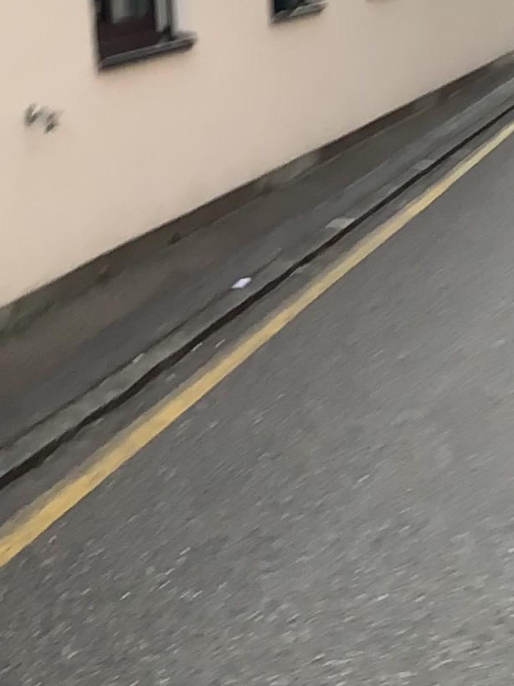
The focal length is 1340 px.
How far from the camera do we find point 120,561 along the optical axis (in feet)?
12.1

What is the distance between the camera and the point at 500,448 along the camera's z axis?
4335mm

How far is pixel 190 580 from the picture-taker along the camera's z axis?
140 inches

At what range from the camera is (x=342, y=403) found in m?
4.82

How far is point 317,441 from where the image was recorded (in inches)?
176
